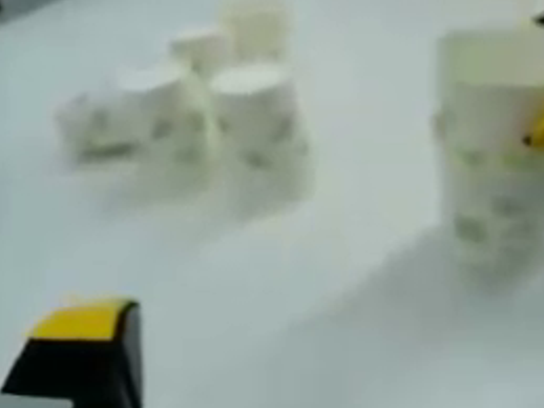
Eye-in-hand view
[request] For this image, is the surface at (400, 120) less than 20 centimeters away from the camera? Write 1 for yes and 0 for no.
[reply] 0
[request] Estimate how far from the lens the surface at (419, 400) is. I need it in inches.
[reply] 7.3 inches
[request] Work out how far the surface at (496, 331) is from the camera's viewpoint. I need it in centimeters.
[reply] 19.8 centimeters
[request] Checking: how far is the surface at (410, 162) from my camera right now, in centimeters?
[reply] 30.7 centimeters
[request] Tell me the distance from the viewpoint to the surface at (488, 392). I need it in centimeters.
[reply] 17.7 centimeters
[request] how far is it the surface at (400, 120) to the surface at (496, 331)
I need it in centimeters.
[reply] 20.1 centimeters
